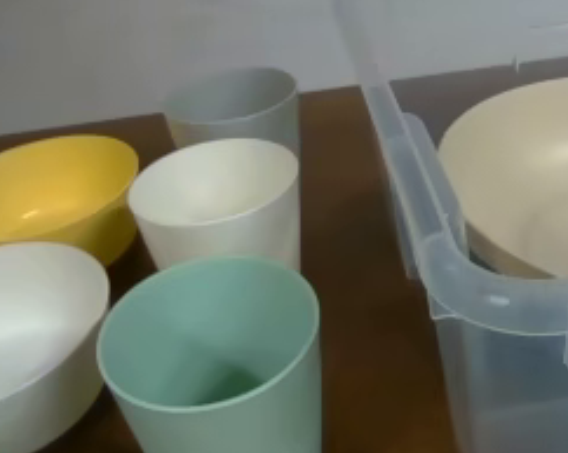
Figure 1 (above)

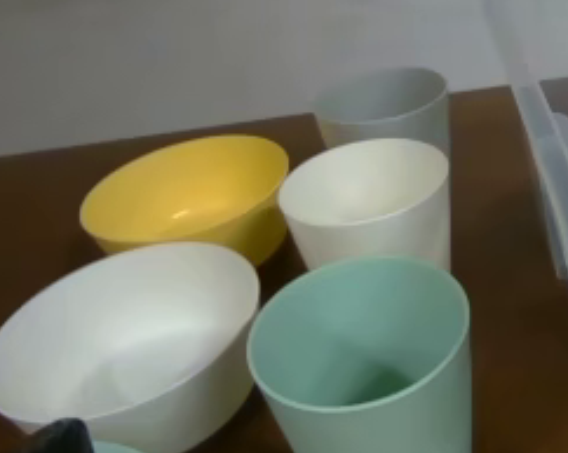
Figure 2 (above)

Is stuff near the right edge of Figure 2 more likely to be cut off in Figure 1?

no

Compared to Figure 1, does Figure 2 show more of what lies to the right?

no

